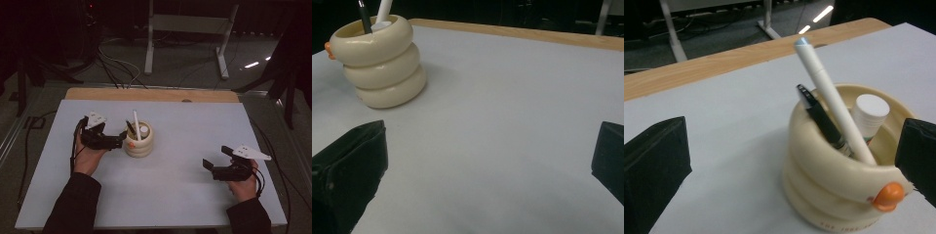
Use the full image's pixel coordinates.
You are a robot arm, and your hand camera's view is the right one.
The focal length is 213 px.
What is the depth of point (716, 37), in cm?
173.4
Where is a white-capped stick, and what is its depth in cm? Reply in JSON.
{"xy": [870, 112], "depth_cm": 15.6}
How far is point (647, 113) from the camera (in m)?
0.28
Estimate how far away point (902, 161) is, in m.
0.09
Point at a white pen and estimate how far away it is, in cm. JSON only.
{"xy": [832, 97], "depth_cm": 15.6}
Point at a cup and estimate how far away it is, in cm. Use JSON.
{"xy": [829, 180], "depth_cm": 13.5}
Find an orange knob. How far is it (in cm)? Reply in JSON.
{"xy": [887, 195], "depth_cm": 12.2}
